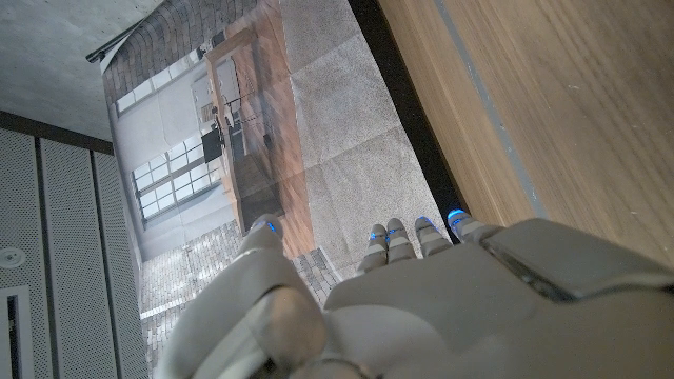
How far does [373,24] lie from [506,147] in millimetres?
480

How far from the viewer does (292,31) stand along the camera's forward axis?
23.62 inches

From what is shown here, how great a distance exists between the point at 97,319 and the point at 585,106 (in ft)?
4.989

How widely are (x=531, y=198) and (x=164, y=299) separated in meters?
0.782

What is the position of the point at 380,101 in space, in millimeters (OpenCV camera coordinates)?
(94, -202, 514)

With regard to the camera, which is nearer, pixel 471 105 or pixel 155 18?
pixel 471 105

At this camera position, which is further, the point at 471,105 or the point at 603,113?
the point at 471,105

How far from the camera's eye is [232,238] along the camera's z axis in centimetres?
57.0

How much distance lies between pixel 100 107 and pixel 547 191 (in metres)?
1.605

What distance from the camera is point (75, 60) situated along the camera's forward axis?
898mm

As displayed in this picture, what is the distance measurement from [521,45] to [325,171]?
1.263ft

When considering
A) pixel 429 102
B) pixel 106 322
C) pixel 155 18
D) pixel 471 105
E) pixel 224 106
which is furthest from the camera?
pixel 106 322

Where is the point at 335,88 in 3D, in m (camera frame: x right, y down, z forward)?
(-0.006, -0.241, 0.546)

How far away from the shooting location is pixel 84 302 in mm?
970

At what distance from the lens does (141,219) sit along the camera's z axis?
25.85 inches

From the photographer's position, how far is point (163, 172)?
25.82 inches

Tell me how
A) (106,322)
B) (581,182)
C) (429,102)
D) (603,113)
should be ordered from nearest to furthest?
(603,113)
(581,182)
(429,102)
(106,322)

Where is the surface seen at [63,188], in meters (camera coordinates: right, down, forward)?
(-1.223, -0.050, 1.041)

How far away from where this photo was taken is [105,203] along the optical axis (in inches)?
44.38

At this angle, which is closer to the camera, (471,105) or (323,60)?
(471,105)

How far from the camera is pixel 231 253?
567 millimetres

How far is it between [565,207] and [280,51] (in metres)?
0.638

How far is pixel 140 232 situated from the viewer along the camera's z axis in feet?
2.139
